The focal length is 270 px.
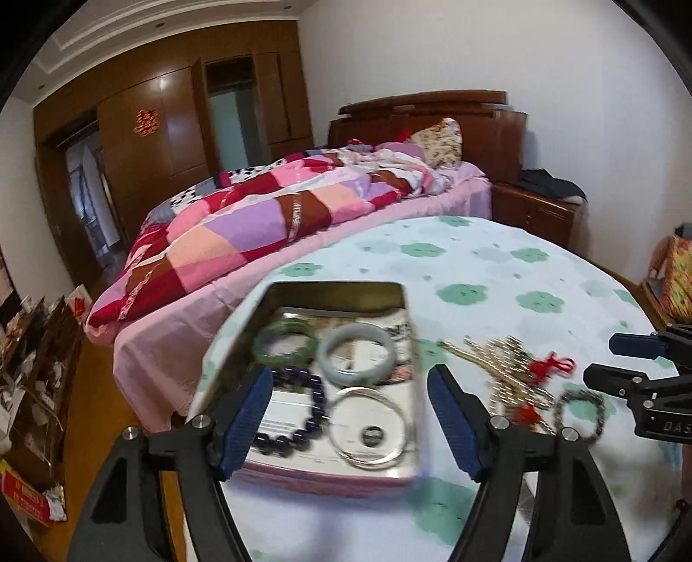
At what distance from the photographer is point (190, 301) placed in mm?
670

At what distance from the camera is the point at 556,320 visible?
24.6 centimetres

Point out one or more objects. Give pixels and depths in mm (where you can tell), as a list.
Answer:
- green bangle (286, 344)
- dark purple bead bracelet (303, 411)
- patchwork quilt (260, 225): 806 mm
- pale jade bangle (357, 355)
- thin silver bangle (368, 428)
- wooden nightstand (536, 212): 1128 mm

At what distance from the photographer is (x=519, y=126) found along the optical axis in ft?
3.578

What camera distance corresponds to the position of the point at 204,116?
208.6 cm

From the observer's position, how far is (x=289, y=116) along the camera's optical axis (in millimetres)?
2792

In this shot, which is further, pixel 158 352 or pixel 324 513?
pixel 158 352

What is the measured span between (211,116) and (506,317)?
312.6 centimetres

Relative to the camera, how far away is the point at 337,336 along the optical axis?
0.862 feet

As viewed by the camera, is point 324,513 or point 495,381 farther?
point 495,381

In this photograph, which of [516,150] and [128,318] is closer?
[128,318]

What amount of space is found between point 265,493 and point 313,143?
12.545 feet

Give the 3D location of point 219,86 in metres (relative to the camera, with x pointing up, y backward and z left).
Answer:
(2.862, -2.415, 1.756)

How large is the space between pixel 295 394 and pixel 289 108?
3.632 metres

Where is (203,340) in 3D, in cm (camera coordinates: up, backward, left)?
(-12.6, -70.2, 43.1)

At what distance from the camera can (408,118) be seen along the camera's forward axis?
1707 millimetres

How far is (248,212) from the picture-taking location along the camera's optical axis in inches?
32.36

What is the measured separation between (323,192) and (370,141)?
1.491m
